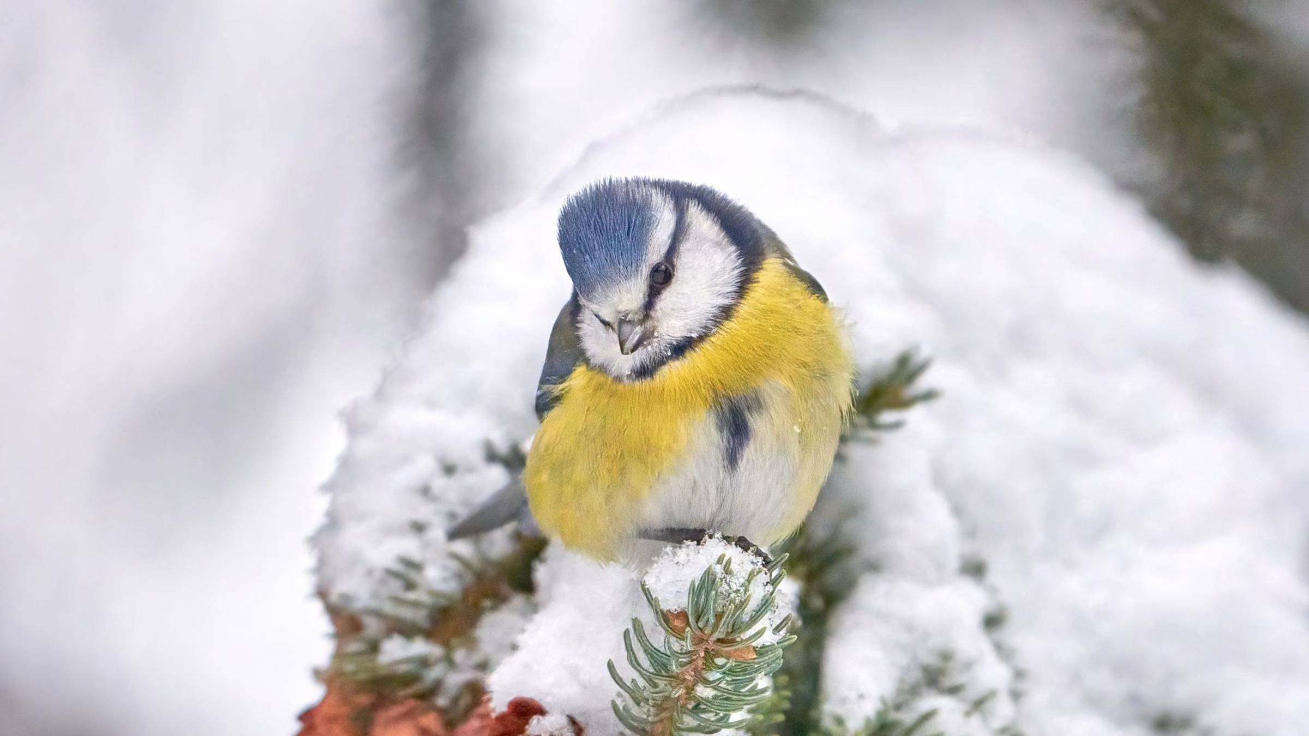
Q1. how wide is the blue tit, more than 7 cm? True or false?
A1. False.

Q2. depth from camera for the blue tit
Tell me briefly.
A2. 17.6 cm or so.

